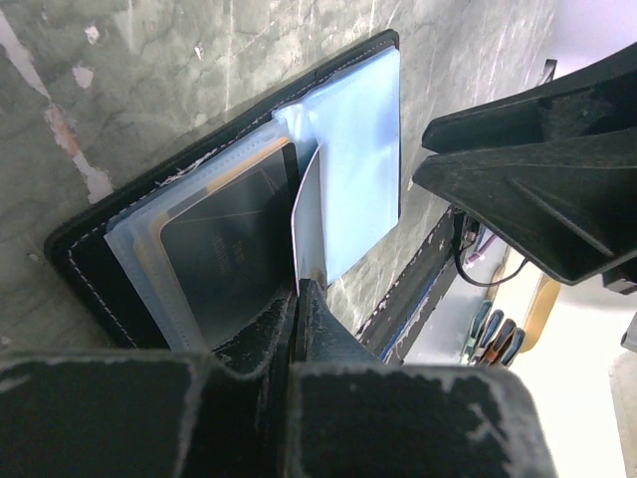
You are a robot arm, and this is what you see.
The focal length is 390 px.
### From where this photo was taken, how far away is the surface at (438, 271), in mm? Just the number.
371

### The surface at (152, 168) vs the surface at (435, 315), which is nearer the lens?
surface at (152, 168)

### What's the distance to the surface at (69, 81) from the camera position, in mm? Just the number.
79

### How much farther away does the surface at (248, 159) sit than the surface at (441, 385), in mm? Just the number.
81

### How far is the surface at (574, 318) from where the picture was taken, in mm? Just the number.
946

